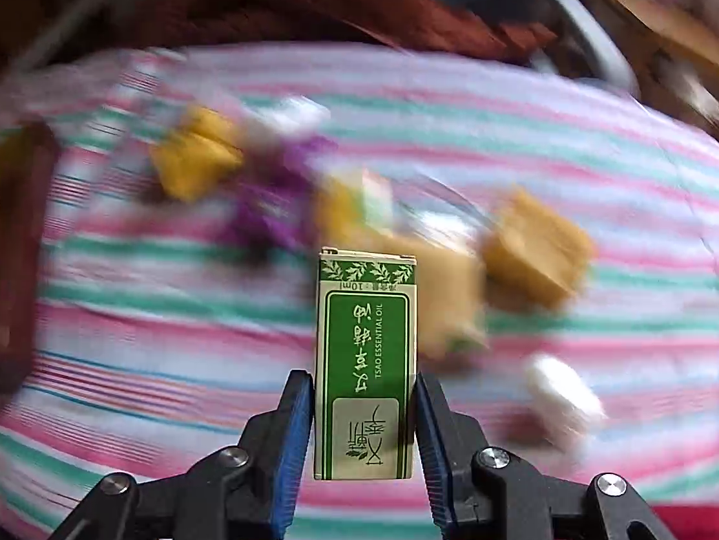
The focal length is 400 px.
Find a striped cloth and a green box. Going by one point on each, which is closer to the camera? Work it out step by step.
Striped cloth: at (654, 226), depth: about 31.5 cm
Green box: at (366, 365), depth: about 11.0 cm
Depths: 11.0 < 31.5
Closer to the camera: green box
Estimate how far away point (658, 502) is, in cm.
19.6
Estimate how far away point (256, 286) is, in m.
0.272
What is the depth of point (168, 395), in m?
0.230
